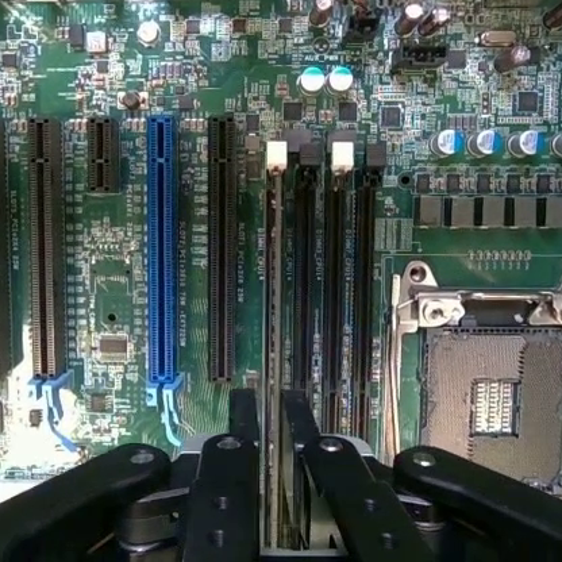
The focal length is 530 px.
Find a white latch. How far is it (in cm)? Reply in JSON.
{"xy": [277, 157], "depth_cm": 16.5}
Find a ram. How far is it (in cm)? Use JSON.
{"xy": [274, 361], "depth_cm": 18.6}
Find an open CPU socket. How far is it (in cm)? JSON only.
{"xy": [493, 401], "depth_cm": 18.4}
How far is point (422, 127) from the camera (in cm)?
18.1
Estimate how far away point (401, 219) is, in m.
0.183
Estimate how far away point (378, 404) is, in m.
0.186
